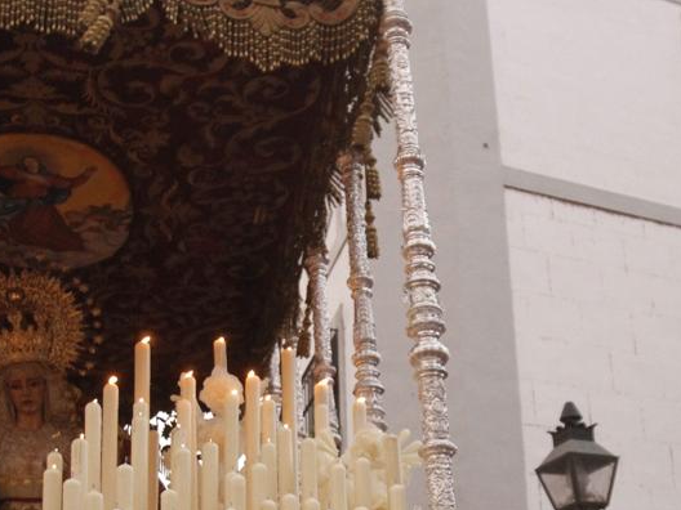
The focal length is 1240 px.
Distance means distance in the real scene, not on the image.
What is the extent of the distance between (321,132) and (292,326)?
1495mm

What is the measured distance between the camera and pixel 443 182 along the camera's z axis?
941 centimetres

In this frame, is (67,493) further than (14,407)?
No

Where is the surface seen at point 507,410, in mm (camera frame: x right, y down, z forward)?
(1185, 1102, 8699)

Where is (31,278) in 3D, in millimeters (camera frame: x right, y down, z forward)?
(-1459, 117, 5977)

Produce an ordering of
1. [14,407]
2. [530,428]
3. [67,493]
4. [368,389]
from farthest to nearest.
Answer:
[530,428] > [14,407] > [368,389] > [67,493]

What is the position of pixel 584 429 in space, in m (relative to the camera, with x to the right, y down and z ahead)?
(1.22, 0.87, 6.08)

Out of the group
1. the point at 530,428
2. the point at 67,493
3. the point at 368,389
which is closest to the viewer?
the point at 67,493

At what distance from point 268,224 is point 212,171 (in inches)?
20.1

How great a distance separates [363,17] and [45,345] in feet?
7.69

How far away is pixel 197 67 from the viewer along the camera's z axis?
195 inches

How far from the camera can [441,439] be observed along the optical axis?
3.72 m

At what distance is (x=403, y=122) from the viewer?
4.24m

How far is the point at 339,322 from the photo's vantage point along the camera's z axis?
33.2 ft

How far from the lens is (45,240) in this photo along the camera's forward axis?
234 inches

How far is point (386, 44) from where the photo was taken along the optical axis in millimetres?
4406

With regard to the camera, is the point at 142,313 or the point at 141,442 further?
the point at 142,313

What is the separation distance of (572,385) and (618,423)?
46 cm

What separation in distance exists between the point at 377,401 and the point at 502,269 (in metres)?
4.49

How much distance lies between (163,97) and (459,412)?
164 inches

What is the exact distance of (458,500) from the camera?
27.3ft

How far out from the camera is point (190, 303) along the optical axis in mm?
6436

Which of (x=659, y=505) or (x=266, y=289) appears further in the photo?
(x=659, y=505)
